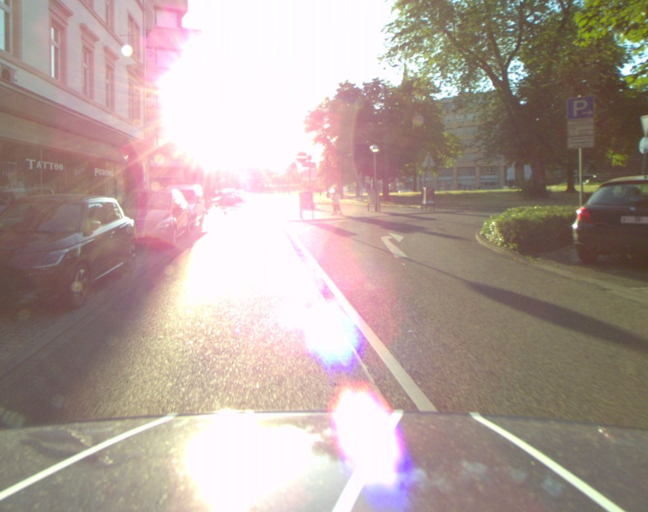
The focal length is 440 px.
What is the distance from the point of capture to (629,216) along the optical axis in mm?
7772

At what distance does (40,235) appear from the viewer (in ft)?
18.2

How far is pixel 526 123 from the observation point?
103ft

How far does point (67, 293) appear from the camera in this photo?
17.1 feet

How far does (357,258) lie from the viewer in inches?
406

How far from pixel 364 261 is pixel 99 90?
1442 centimetres

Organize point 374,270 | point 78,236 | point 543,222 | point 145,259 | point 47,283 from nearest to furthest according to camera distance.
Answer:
point 47,283 → point 78,236 → point 374,270 → point 145,259 → point 543,222

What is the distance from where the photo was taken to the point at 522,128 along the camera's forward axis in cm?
3153

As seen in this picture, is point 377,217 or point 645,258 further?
point 377,217

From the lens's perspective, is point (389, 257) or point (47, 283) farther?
point (389, 257)

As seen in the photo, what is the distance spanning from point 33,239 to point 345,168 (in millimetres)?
58700

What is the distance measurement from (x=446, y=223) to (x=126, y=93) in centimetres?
1655

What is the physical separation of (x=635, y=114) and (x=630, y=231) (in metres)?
33.7

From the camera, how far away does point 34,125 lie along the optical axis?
37.5 feet

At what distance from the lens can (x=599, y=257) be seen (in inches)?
314

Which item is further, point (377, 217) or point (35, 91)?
point (377, 217)

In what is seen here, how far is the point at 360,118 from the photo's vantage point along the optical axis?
4707cm

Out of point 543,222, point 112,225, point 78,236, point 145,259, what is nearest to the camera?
point 78,236

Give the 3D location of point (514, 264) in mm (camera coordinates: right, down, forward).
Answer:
(3505, 94, 9296)

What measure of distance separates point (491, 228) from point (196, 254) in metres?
7.42

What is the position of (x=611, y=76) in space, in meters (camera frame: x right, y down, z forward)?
(21.83, -14.23, 36.82)

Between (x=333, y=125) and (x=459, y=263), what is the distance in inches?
2064

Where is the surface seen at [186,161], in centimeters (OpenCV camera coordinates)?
(-1370, -926, 4076)
